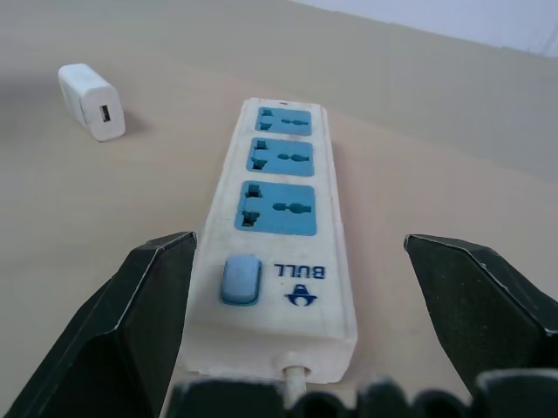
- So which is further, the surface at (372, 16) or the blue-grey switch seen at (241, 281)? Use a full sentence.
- For the surface at (372, 16) versus the blue-grey switch seen at (241, 281), the deeper object is the surface at (372, 16).
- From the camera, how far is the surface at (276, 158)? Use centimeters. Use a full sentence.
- The distance from the camera to the surface at (276, 158) is 17 cm.
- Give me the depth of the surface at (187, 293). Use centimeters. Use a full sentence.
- The surface at (187, 293) has a depth from the camera of 10 cm.
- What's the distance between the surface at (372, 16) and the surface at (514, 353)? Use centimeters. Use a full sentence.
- A straight line from the surface at (372, 16) to the surface at (514, 353) would be 56 cm long.
